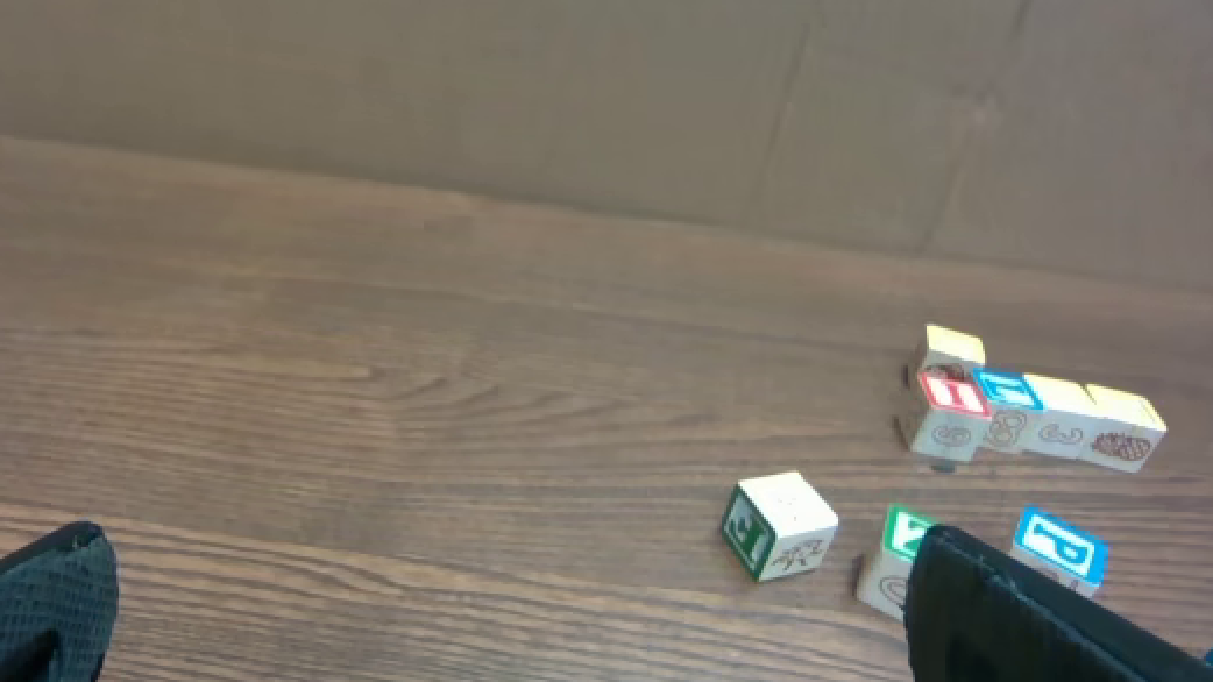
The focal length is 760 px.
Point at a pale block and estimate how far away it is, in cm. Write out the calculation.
Position in the image: (1128, 441)
Edges: (1112, 466), (1130, 394)
Span in pixels = √((1130 - 1112)² + (466 - 394)²) = 74 px
Actual span ≈ 4.0 cm
Distance from the camera = focal length × actual span / span in pixels = 760 × 4.0 / 74 = 41.1 cm
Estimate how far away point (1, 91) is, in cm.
62.4
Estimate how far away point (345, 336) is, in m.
0.425
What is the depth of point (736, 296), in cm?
51.7
